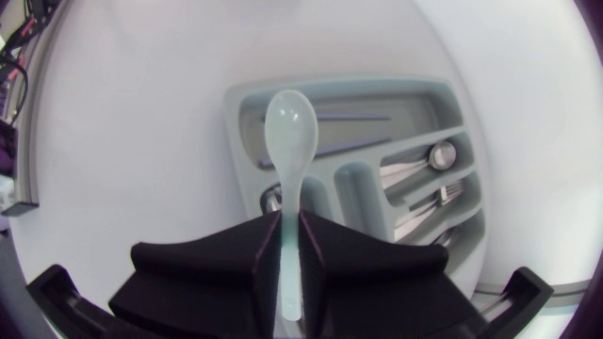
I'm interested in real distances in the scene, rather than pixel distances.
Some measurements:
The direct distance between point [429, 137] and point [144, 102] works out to 0.328 meters.
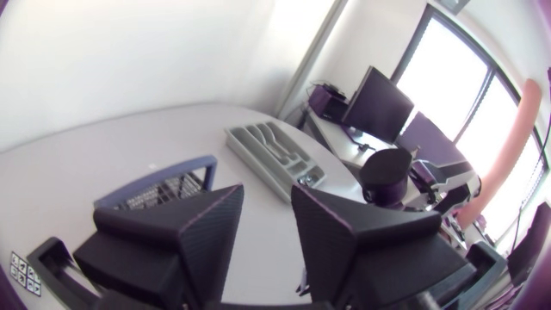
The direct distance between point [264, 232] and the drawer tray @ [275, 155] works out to 0.337 meters.
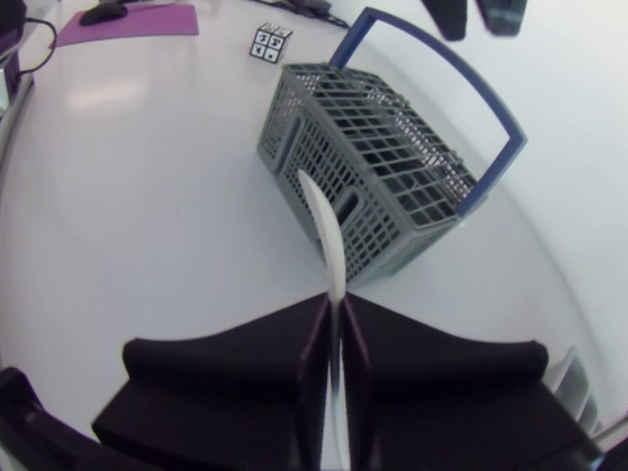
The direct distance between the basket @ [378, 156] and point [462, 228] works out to 0.278 meters.
